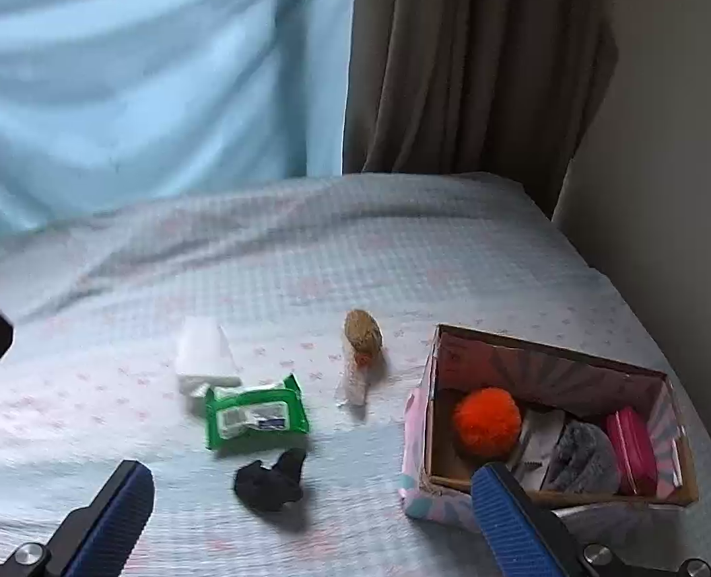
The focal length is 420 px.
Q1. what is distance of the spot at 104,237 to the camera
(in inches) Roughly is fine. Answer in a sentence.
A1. Along the camera's viewing axis, the spot at 104,237 is 26 inches out.

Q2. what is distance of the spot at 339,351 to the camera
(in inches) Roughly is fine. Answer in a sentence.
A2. Along the camera's viewing axis, the spot at 339,351 is 21 inches out.

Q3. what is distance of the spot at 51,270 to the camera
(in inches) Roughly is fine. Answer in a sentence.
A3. Along the camera's viewing axis, the spot at 51,270 is 24 inches out.

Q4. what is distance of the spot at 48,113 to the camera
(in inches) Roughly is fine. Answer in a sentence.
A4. Along the camera's viewing axis, the spot at 48,113 is 29 inches out.

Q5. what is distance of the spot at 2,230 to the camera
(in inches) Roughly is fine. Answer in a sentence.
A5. Along the camera's viewing axis, the spot at 2,230 is 33 inches out.

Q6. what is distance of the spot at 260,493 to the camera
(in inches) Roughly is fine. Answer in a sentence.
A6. Along the camera's viewing axis, the spot at 260,493 is 14 inches out.

